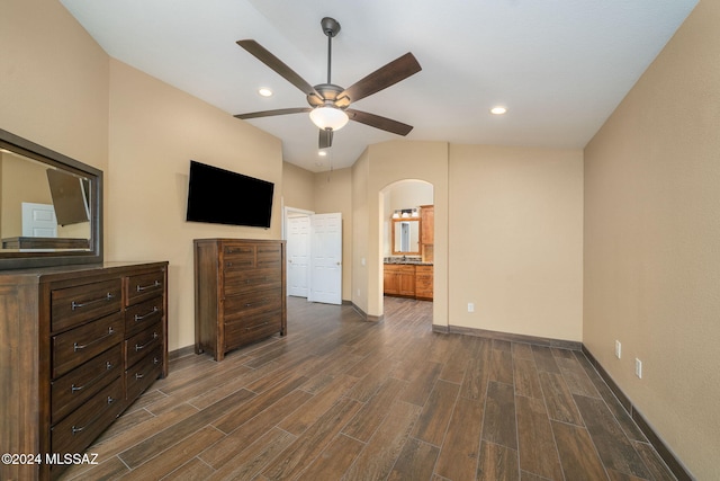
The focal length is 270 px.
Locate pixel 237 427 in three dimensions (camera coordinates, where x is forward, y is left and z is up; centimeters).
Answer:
(194, 89, -136)

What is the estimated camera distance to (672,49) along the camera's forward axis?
1.65 m

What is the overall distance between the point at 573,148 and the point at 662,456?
324 cm

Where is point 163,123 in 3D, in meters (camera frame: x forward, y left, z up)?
(2.95, 2.17, 1.29)

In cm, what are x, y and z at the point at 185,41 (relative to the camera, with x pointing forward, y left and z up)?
(229, 150, 171)

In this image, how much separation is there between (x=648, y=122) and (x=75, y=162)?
4.37m

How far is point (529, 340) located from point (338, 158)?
176 inches

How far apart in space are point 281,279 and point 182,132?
218 centimetres

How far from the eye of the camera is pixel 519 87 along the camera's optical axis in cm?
234

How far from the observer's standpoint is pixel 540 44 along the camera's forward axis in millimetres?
1819

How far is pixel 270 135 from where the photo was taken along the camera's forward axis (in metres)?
4.23

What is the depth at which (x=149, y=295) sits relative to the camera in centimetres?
233

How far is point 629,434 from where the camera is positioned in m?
1.90

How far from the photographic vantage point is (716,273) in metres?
1.34

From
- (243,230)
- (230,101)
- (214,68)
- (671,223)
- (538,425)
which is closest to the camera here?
(671,223)

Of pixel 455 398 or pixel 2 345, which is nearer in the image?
pixel 2 345

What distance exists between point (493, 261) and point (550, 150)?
167 cm

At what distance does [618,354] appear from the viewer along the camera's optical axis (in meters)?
2.37

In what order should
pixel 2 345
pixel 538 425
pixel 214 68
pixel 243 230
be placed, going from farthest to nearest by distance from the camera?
pixel 243 230, pixel 214 68, pixel 538 425, pixel 2 345

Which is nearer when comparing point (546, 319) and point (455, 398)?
point (455, 398)

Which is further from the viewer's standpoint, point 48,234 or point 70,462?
point 48,234

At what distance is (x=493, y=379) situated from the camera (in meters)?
2.69

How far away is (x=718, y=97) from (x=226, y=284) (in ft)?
13.0
